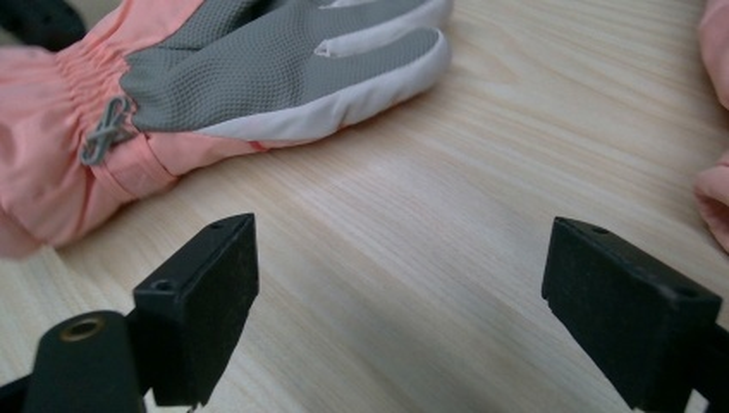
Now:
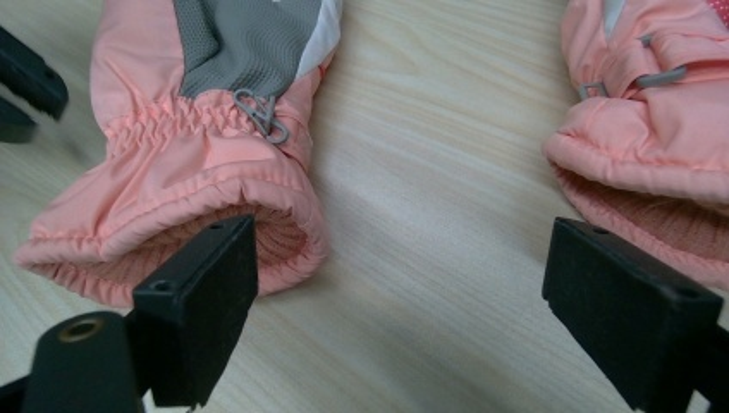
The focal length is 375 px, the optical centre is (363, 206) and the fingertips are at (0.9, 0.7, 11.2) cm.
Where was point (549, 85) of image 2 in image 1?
[680, 101]
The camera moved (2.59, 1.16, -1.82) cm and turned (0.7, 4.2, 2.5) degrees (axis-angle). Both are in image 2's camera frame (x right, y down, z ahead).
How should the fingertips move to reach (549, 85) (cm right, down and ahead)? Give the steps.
Match in image 1: (680, 101)
Lens distortion: small
With the camera's turn undone = (680, 101) rotated by (-0.7, -4.2, -2.5) degrees = (630, 99)
Parallax in x = 630 - 549 = 81 px
Pixels from centre = 630 - 363 = 267 px
Depth = (focal length · move right - pixels from centre · move ahead) / parallax = (375 · 2.59 - 267 · (-1.82)) / 81 = (971.25 - (-485.94)) / 81 = 1457.19 / 81 = 18.0 cm
Right of the camera = (x - centre x) · depth / focal length = (549 - 363) · 18.0 / 375 = 8.9 cm
Down from the camera = (y - centre y) · depth / focal length = (85 - 206) · 18.0 / 375 = -5.8 cm
Offset = (right, down, depth) - fingertips = (8.9, -5.8, 18.0) - (0.9, 0.7, 11.2) = (8.0, -6.5, 6.8) cm
Between the fingers? no
